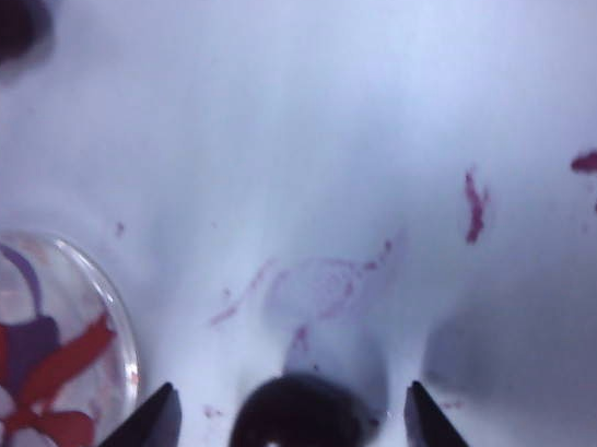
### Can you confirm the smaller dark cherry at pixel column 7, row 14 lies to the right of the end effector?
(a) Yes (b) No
b

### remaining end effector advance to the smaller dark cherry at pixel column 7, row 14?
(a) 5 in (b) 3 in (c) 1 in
b

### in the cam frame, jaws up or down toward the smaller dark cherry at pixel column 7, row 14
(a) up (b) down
a

